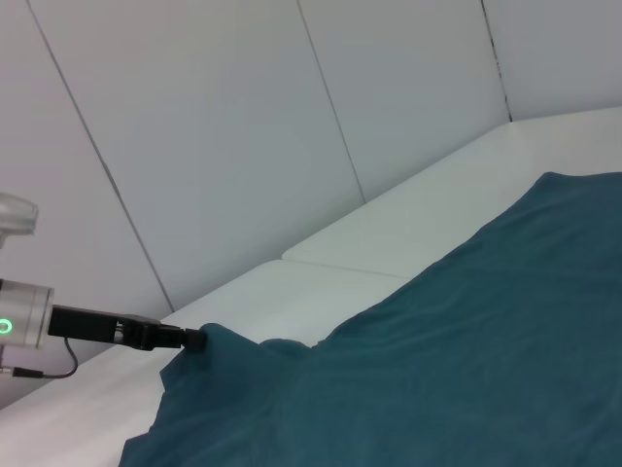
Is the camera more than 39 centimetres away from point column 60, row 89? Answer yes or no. Yes.
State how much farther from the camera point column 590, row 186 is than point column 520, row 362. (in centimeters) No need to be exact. 27 centimetres.
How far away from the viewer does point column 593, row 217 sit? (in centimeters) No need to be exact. 62 centimetres.
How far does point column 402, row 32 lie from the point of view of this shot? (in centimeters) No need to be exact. 107 centimetres.
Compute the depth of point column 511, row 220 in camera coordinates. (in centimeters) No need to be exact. 69 centimetres.
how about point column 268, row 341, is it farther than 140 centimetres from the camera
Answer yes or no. No.
